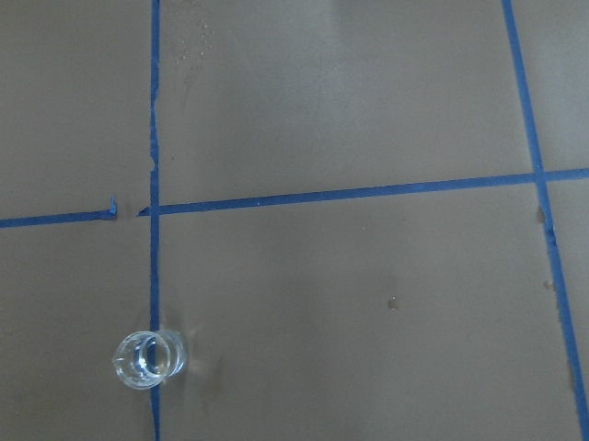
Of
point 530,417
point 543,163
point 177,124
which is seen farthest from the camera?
point 177,124

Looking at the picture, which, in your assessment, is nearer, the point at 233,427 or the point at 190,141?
the point at 233,427

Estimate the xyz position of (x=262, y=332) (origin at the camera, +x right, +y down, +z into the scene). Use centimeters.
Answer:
(-3.3, 11.3, 42.6)

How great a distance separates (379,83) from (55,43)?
15.24 inches

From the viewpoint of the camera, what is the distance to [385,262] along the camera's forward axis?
0.428 m

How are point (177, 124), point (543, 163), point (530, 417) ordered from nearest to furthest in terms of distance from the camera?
point (530, 417)
point (543, 163)
point (177, 124)

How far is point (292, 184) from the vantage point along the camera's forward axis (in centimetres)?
45.1

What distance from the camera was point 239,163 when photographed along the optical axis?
461 mm

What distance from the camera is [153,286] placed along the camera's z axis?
1.456 ft

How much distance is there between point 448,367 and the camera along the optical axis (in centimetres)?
40.5

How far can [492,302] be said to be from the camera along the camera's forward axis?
0.413 metres

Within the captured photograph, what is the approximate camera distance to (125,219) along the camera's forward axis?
460mm

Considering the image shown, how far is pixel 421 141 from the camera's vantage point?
1.470 ft

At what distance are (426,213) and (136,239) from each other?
0.305 metres

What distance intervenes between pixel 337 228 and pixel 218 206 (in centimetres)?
12.8

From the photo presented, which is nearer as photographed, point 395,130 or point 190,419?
point 190,419

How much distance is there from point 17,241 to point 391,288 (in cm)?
40.5

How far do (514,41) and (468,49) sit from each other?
0.050 metres

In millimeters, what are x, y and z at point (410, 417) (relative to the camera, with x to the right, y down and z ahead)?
(108, 187, 400)

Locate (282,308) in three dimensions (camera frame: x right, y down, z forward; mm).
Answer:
(-13, 90, 428)

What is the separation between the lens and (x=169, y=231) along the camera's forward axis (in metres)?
0.453

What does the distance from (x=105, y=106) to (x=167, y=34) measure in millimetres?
111

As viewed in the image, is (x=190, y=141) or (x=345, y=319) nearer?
(x=345, y=319)
